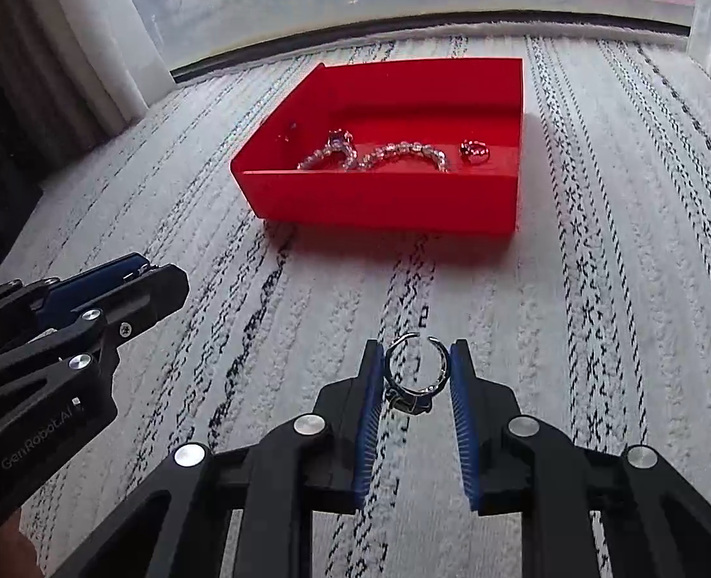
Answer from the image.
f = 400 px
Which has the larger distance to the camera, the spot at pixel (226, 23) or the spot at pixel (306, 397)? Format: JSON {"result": "spot at pixel (226, 23)"}
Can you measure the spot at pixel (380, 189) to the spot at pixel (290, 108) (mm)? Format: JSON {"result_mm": 149}
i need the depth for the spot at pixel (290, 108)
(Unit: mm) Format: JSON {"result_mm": 324}
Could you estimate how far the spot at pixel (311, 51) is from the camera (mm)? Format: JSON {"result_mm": 546}
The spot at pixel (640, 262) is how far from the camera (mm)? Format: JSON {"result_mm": 201}
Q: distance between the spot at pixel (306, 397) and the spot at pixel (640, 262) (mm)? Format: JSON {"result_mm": 217}
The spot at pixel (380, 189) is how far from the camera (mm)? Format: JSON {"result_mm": 239}
